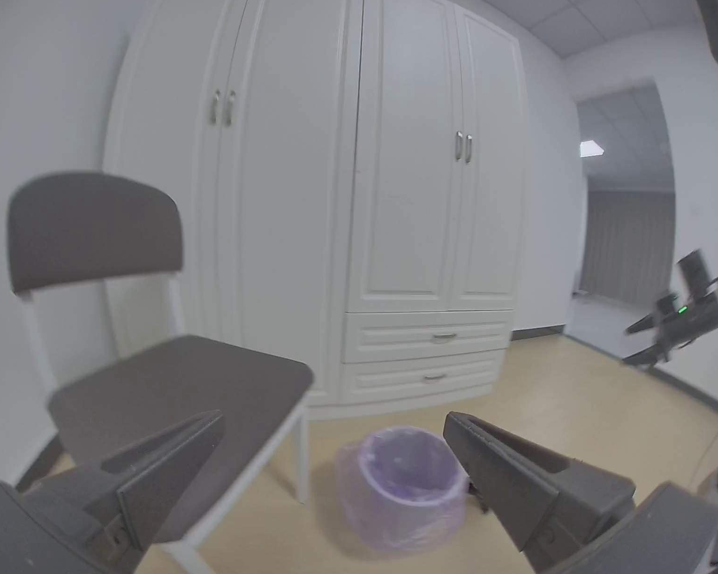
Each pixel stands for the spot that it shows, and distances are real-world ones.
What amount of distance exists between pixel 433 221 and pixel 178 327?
828mm

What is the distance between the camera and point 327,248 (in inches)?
28.38

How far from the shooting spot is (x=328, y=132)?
647 mm

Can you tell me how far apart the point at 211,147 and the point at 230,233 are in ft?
0.85

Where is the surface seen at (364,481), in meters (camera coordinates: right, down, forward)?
(0.019, 0.383, 0.397)

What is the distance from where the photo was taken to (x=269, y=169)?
623 millimetres

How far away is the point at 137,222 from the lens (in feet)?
1.21

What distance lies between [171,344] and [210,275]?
0.26 meters

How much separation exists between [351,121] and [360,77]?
0.17 m

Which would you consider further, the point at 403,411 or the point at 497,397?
the point at 497,397

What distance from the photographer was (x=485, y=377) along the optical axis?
104.8cm

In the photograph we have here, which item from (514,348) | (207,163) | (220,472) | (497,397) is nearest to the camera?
(220,472)

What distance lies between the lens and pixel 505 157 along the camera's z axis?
2.764ft

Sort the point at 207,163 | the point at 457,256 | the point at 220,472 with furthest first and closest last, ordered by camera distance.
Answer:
1. the point at 457,256
2. the point at 207,163
3. the point at 220,472

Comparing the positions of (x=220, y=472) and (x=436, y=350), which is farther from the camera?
(x=436, y=350)

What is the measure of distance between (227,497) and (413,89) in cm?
110.3

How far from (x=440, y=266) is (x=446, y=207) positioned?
207 millimetres

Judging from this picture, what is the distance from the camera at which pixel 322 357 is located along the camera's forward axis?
79.2 centimetres

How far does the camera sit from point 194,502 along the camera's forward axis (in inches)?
5.76

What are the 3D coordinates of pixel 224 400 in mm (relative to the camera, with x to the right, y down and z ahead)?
(-197, 169, 304)

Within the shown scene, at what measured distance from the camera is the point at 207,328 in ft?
2.17

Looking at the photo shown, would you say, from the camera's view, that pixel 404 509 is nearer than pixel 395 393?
Yes

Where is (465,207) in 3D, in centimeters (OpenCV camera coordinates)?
(38.8, -28.9, 83.1)
